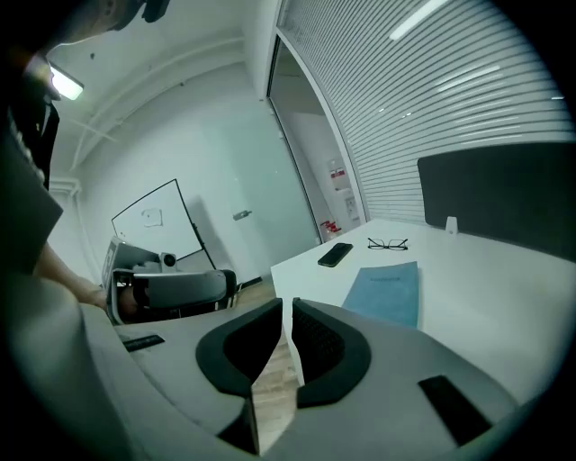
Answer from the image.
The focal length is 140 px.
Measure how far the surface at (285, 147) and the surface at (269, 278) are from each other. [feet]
5.4
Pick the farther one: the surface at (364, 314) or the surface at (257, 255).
surface at (257, 255)
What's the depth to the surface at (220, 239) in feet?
5.7
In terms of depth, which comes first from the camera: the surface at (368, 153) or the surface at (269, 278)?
surface at (368, 153)
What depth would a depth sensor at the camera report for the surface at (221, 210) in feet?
5.5
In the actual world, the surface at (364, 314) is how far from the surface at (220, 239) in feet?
6.1
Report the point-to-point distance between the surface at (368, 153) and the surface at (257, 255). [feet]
4.8
